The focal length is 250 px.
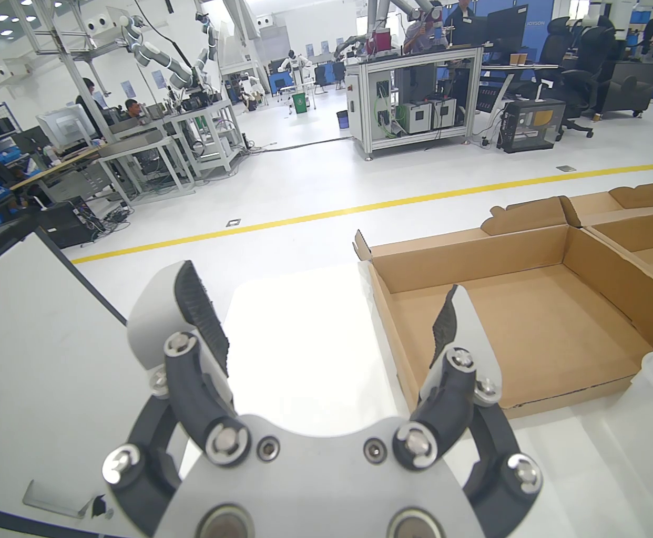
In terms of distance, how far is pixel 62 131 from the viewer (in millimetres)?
2672

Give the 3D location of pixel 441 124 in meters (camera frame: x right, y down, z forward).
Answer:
(1.326, -1.666, 2.895)

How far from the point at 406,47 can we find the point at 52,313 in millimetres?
3693

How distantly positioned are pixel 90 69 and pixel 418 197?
4824mm

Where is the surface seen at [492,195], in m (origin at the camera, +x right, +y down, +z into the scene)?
(1.294, -0.572, 1.956)

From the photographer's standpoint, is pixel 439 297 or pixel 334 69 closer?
pixel 439 297

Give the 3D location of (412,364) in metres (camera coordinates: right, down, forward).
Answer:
(0.106, 0.118, 0.308)

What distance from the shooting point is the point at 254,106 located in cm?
617.7

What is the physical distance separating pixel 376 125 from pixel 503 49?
1394 mm

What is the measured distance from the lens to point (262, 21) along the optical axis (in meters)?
5.117

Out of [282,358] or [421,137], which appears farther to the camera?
[421,137]

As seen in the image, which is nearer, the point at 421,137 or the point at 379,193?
the point at 379,193

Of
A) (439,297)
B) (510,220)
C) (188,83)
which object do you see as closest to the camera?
(439,297)

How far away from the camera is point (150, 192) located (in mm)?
3443

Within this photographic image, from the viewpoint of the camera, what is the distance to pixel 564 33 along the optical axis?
2.677 metres

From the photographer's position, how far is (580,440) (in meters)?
0.216

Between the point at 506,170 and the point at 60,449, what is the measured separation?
3.032m

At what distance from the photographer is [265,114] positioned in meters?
5.802

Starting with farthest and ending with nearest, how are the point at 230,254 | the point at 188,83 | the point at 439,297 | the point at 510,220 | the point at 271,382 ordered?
1. the point at 188,83
2. the point at 230,254
3. the point at 510,220
4. the point at 439,297
5. the point at 271,382

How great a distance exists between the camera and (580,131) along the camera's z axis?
280.0 centimetres

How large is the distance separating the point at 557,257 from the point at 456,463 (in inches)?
13.99

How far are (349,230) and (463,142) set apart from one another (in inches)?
82.53

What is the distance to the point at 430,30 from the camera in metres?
2.735
